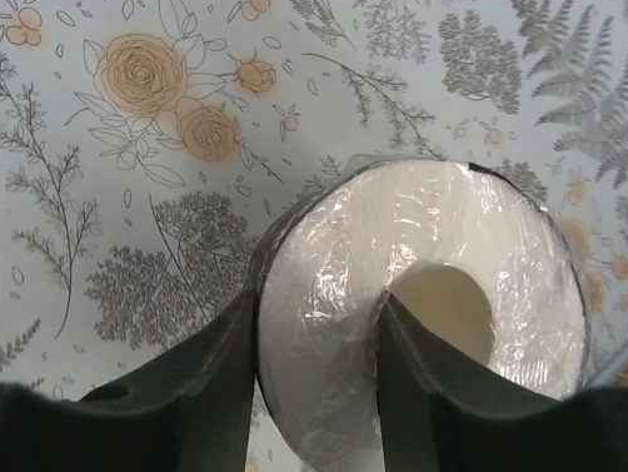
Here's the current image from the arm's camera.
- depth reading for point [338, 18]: 268 mm
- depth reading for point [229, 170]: 254 mm
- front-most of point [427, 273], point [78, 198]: point [427, 273]
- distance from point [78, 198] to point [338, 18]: 164 mm
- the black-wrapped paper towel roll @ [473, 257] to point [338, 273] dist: 40 mm
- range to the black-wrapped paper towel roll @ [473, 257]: 139 mm
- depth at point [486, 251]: 140 mm
